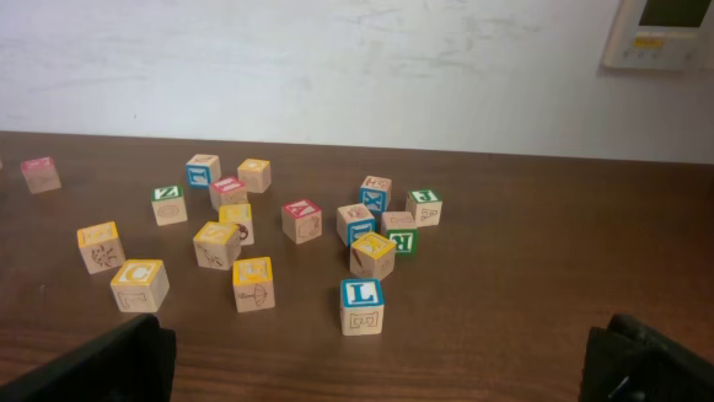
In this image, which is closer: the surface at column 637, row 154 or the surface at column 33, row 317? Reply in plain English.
The surface at column 33, row 317 is closer.
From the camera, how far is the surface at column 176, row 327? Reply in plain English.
Depth: 12.4 inches.
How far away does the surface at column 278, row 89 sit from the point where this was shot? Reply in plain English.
Roughly 23.4 inches from the viewpoint.
